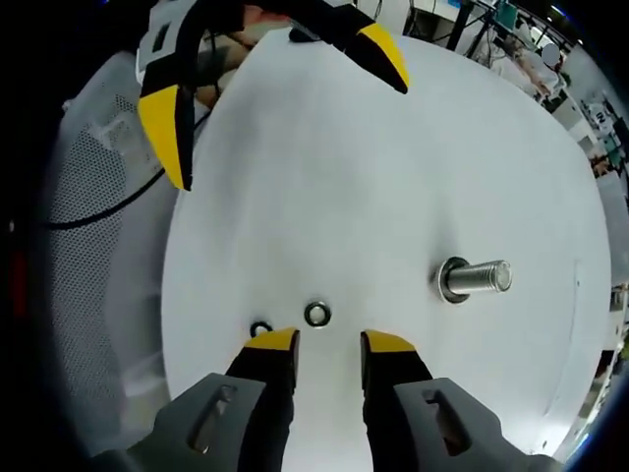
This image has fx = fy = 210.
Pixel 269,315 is 0.0 in above the tabletop.
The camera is 5.9 in above the tabletop.
